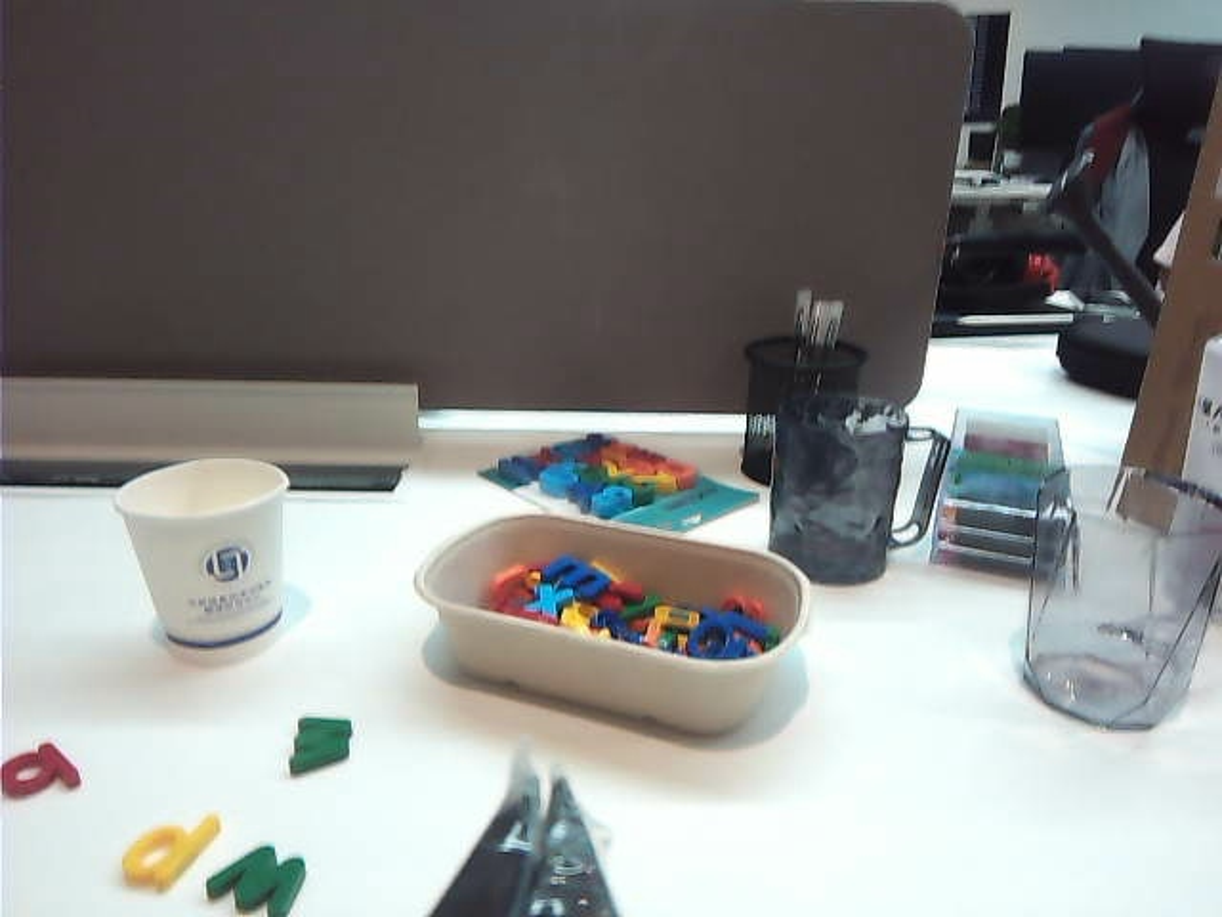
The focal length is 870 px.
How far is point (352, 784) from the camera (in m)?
0.35
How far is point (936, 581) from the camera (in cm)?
51.8
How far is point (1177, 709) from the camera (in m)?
0.41
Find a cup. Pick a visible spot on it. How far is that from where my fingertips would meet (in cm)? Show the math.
Where the fingertips would meet: pixel (540, 794), depth ≈ 9.6 cm
Cup: pixel (207, 556), depth ≈ 40.1 cm
Ahead = object depth - fingertip depth = 40.1 - 9.6 = 30.5 cm
Right of the fingertips ≈ -18.2 cm
Down from the fingertips ≈ 0.9 cm
Total distance = √(ahead² + right² + down²) = √(30.5² + (-18.2)² + 0.9²) = 35.5 cm
